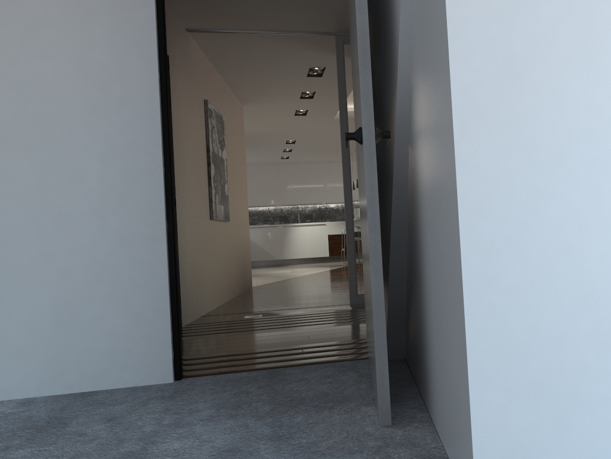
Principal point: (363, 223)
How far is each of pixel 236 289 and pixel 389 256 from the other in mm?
4224

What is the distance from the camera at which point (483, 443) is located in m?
1.12

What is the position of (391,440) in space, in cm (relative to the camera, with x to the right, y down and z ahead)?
(8, 65, 158)

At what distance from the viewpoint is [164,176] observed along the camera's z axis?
2453 mm

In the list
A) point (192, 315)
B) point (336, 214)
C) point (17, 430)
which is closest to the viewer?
point (17, 430)

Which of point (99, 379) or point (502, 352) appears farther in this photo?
point (99, 379)

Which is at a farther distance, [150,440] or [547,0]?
[150,440]

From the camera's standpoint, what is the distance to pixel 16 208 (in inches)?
90.3

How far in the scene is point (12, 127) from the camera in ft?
7.55

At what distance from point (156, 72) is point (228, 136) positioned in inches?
150

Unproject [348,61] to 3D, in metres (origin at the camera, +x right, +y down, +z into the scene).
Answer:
(-0.14, -1.51, 4.89)

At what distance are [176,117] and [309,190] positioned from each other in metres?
9.07

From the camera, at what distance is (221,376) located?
97.1 inches

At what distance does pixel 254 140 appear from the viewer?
9.81 m

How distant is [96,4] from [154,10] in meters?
0.25

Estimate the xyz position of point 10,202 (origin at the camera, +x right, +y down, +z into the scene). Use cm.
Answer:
(-154, -9, 229)

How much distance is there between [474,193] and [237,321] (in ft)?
11.0

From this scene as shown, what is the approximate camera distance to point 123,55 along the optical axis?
240 centimetres

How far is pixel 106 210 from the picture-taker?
2.37 metres

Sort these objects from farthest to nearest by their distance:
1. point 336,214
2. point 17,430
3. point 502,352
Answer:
point 336,214 > point 17,430 > point 502,352

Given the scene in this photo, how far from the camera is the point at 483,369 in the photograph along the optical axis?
1.12m

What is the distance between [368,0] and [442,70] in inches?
58.0

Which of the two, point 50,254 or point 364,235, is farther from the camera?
point 50,254
